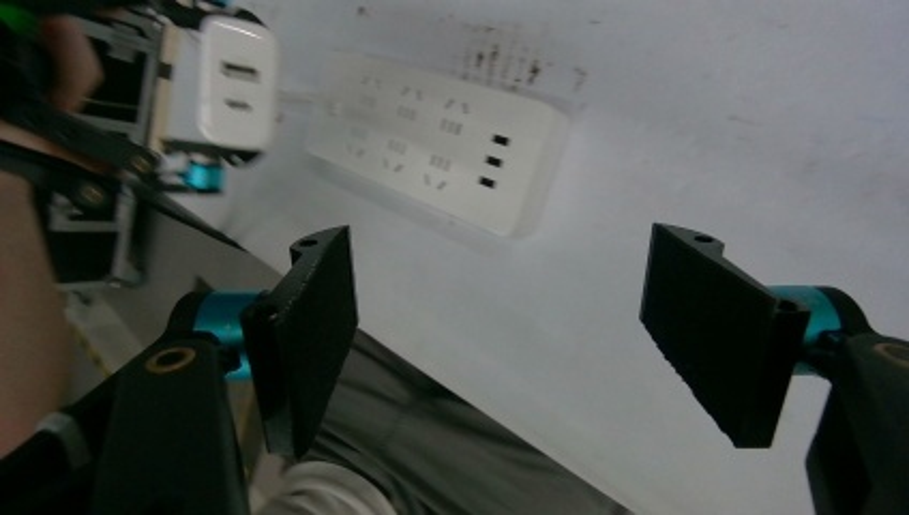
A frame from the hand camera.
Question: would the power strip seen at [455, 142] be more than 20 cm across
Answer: No.

